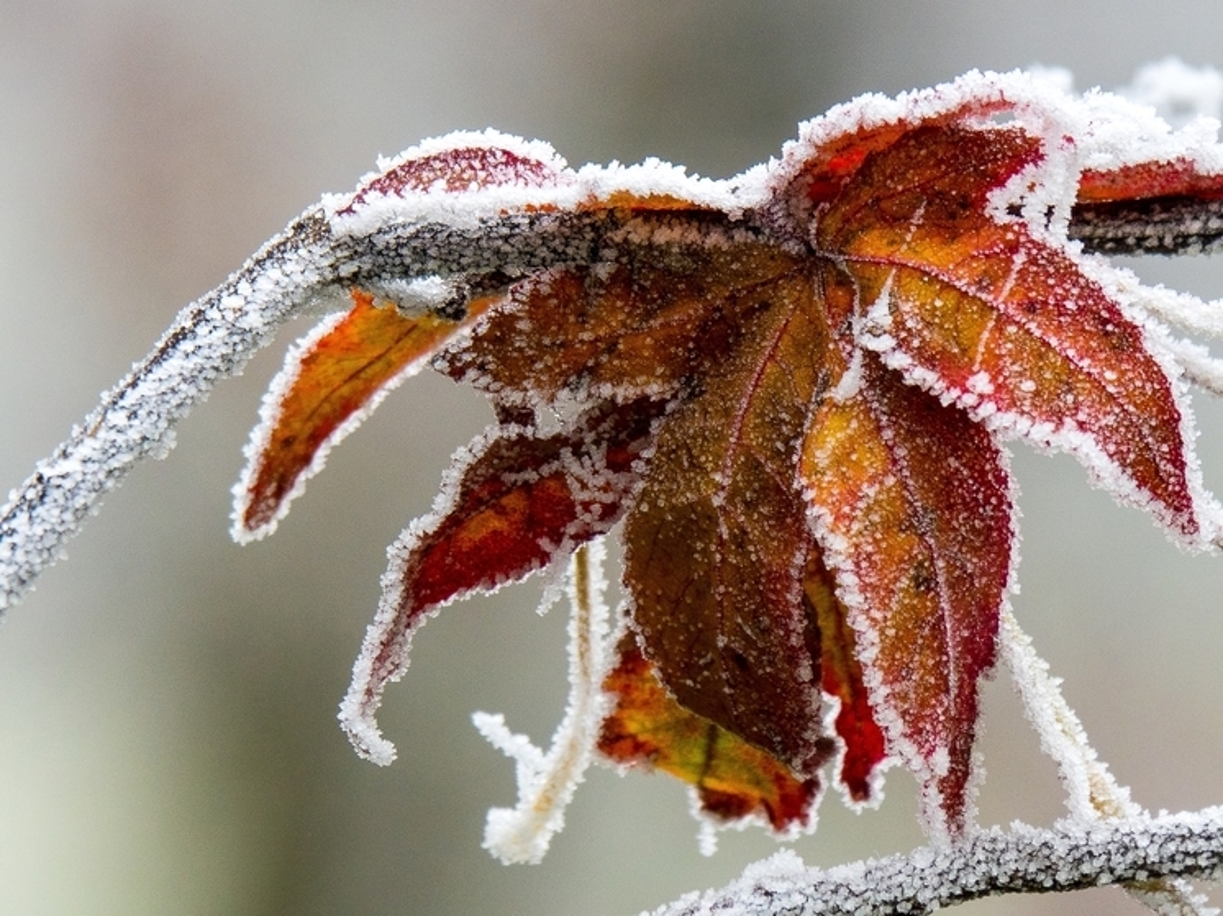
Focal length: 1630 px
(1) Is the orange leaf at x=738, y=533 less than 10 inches from the camera? (yes/no)
Solution: Yes.
(2) How much distance separates the camera from the curled leaf at x=495, y=533?
Solution: Around 6.2 inches.
(3) What depth would a depth sensor at the camera report for the surface at x=1132, y=474?
Solution: Around 5.3 inches.
(4) Say how far the curled leaf at x=495, y=533 is from the red leaf at x=915, y=567.
Solution: Around 1.6 inches.
(5) Checking: how far is the red leaf at x=915, y=567 from my camera right now?
Solution: Around 5.6 inches.
(6) Please report the distance between the lens and the surface at x=820, y=343.
Solution: Around 5.8 inches.
(7) How far away from the viewer does the surface at x=802, y=417 sit?
Solution: Around 5.9 inches.
